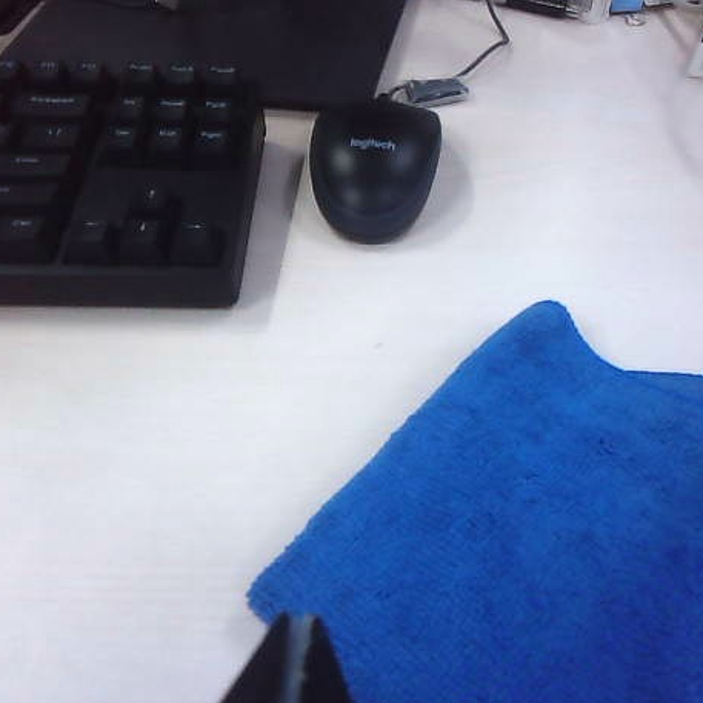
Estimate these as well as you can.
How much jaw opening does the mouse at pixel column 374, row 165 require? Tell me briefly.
The mouse at pixel column 374, row 165: about 0.059 metres.
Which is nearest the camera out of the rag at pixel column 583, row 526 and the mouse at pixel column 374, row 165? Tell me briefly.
The rag is closer.
